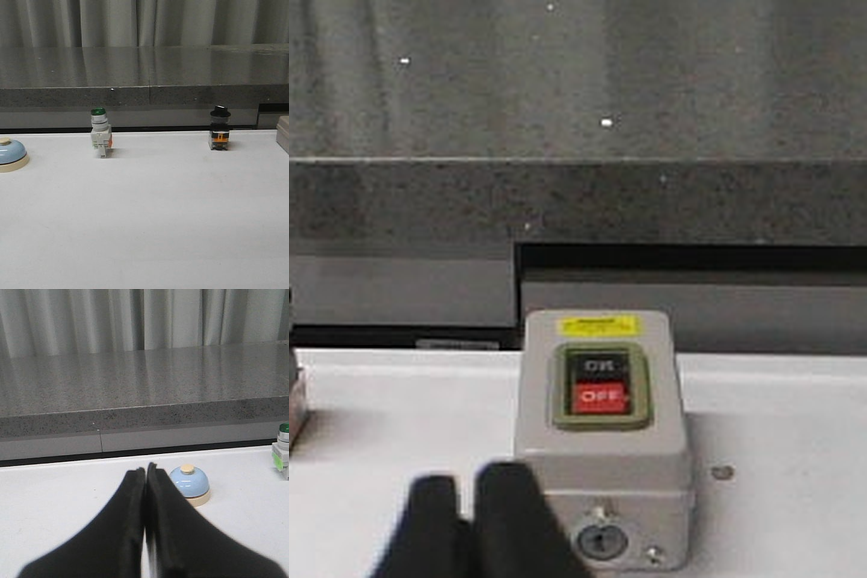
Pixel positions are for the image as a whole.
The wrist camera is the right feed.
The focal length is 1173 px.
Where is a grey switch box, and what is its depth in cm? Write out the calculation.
Pixel: (605, 435)
Opposite edges: (514, 442), (689, 442)
Apparent size = 689 - 514 = 175 px
Physical size ≈ 5.6 cm
Depth = focal length × physical size / apparent size = 1173 × 5.6 / 175 = 37.5 cm
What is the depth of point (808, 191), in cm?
48.4
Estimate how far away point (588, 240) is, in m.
0.50
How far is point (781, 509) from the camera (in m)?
0.43
